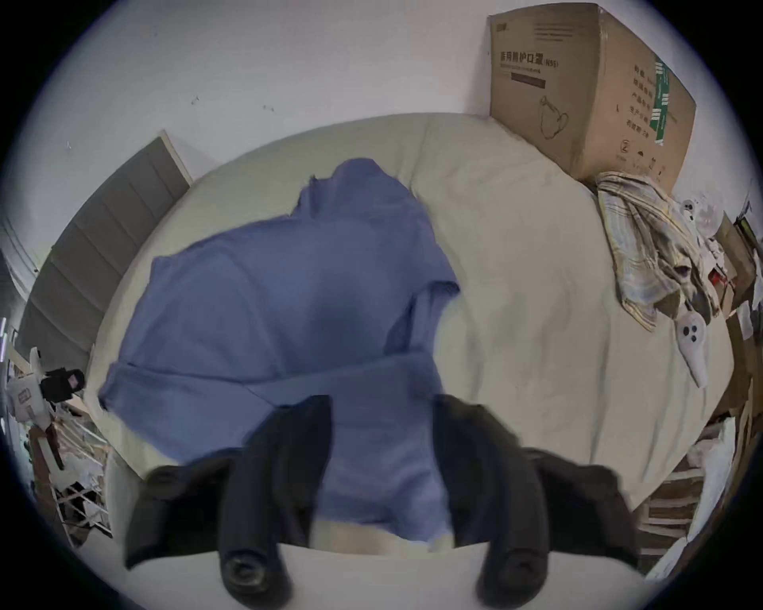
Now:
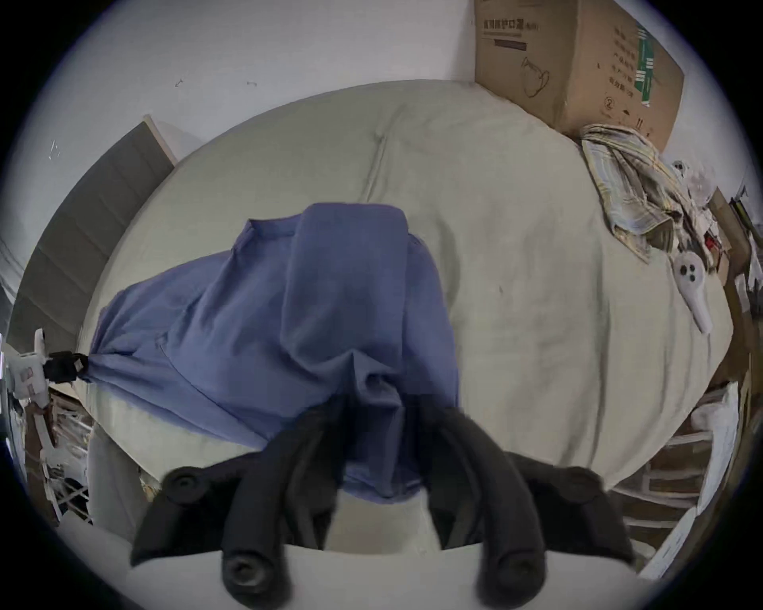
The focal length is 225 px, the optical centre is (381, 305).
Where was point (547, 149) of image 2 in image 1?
[564, 203]
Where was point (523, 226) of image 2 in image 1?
[540, 310]
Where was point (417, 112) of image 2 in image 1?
[438, 159]
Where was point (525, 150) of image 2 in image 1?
[544, 209]
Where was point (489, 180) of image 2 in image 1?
[511, 254]
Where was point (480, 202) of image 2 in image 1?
[502, 284]
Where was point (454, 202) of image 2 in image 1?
[479, 285]
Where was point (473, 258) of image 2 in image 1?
[493, 349]
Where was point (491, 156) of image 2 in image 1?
[513, 221]
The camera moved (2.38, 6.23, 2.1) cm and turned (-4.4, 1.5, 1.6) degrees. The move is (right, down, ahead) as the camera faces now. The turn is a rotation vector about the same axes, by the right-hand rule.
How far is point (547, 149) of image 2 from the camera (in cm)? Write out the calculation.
In image 1: (564, 203)
Lens distortion: too large to triangulate
Depth ≈ 26.0 cm
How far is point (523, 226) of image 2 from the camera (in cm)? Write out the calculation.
In image 1: (540, 310)
Lens distortion: too large to triangulate
Depth ≈ 18.5 cm
